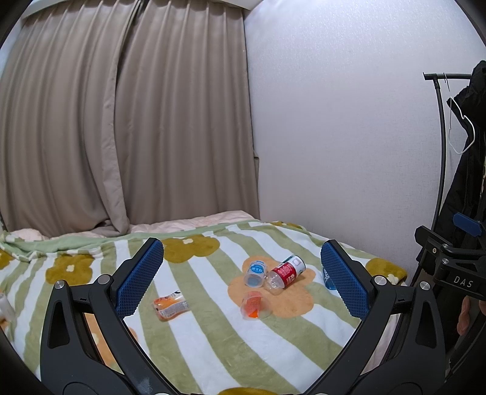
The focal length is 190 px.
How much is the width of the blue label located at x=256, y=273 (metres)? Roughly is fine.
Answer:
0.06 m or so.
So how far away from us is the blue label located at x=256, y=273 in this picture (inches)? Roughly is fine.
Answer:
The blue label located at x=256, y=273 sits about 20 in away.
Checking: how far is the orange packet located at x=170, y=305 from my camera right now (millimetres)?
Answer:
Around 370 mm.
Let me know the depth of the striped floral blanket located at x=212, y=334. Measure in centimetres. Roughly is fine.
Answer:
Approximately 33 cm.
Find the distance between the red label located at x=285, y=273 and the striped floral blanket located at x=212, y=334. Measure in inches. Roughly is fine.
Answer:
Roughly 10 in.
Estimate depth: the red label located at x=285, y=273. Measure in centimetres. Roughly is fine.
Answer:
Estimated at 47 cm.
